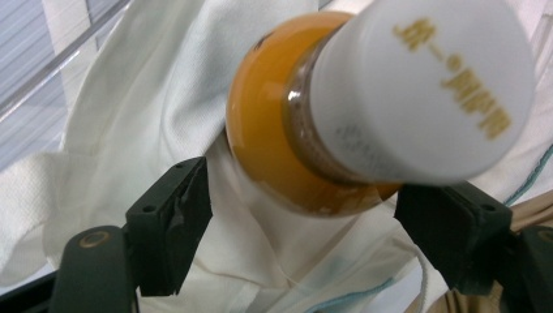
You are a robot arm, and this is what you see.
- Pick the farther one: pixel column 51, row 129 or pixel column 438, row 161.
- Pixel column 51, row 129.
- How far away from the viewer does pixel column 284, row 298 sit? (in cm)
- 16 cm.
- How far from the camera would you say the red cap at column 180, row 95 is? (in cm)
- I don't see the red cap anywhere in the frame.
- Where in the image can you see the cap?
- column 424, row 91
